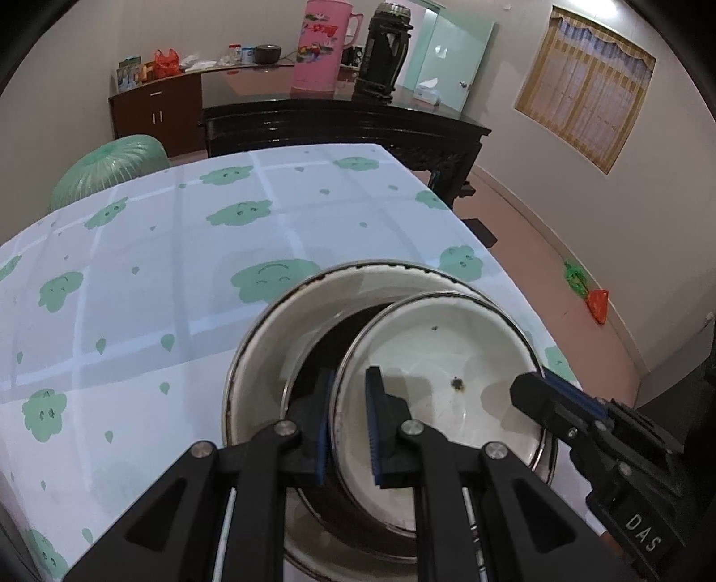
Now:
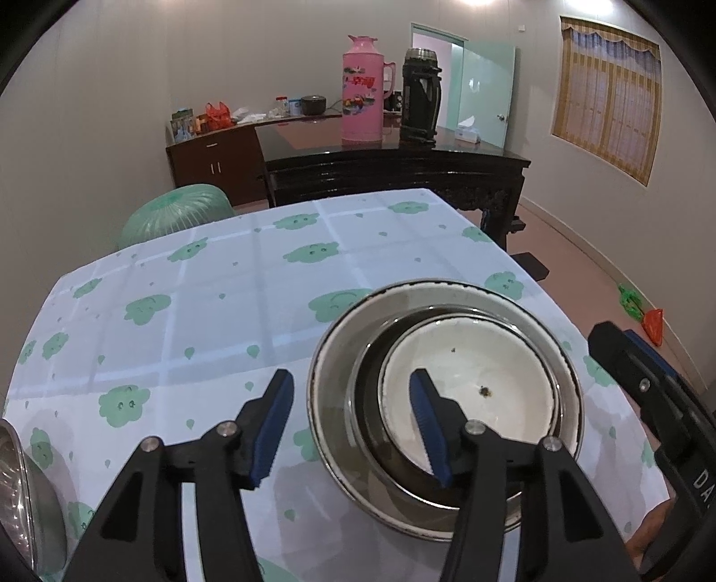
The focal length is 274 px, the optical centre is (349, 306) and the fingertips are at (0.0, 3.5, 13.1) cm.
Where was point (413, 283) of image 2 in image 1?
[362, 265]
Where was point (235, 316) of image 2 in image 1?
[148, 296]
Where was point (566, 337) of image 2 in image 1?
[527, 326]
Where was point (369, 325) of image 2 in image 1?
[309, 313]
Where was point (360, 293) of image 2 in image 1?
[294, 265]
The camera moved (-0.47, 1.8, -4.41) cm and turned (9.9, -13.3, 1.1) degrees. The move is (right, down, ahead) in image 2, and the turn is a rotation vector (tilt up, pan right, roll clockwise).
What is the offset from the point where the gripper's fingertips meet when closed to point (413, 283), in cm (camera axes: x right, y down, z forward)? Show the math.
In image 1: (362, 265)
Lens distortion: small
Without the rotation = (362, 265) rotated by (-9.9, 13.3, -1.1) degrees = (427, 311)
Disparity in y = 311 − 283 = 28 px
Pixels from centre = 311 − 306 = 5 px
Depth = (focal length × move down − pixels from centre × move ahead) ÷ disparity = (274 × 1.8 − 5 × (-4.41)) ÷ 28 = (493.2 − (-22.05)) ÷ 28 = 515.25 ÷ 28 = 18.4 cm
Right of the camera = (x − centre x) × depth ÷ focal length = (413 − 349) × 18.4 ÷ 274 = 4.3 cm
Down from the camera = (y − centre y) × depth ÷ focal length = (283 − 306) × 18.4 ÷ 274 = -1.5 cm
From the fingertips = (right, down, depth) − fingertips = (4.3, -1.5, 18.4) − (0.0, 3.5, 13.1) = (4.3, -5.0, 5.3) cm
Between the fingers? no
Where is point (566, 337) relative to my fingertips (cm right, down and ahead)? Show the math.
In image 1: (527, 326)
Lens distortion: too large to triangulate
Depth ≈ 21.8 cm
Right of the camera ≈ 22.6 cm
Down from the camera ≈ 3.2 cm
From the fingertips = (right, down, depth) − fingertips = (22.6, 3.2, 21.8) − (0.0, 3.5, 13.1) = (22.6, -0.3, 8.7) cm
Between the fingers? no
